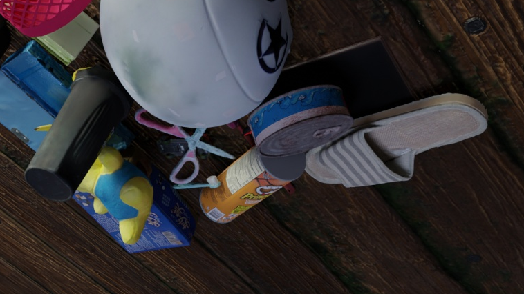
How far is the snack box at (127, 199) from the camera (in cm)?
115.4
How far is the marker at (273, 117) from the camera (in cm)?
89.9
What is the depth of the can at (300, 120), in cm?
82.7
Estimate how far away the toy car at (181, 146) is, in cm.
101.0
